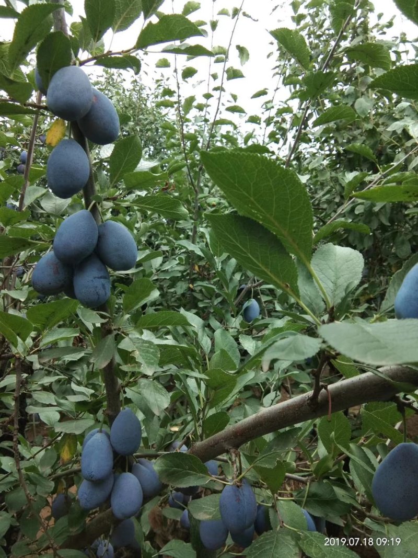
Q: Relative to the camera, is the green leaf at x=265, y=195 nearer than the blue plum at x=67, y=169?
A: yep
Q: Any idea how far the surface at x=94, y=264 is from the cluster of plums at x=67, y=181?
A: 7.1 centimeters or so.
Q: Range to the cluster of plums at x=67, y=181?
A: 44.8 centimeters or so.
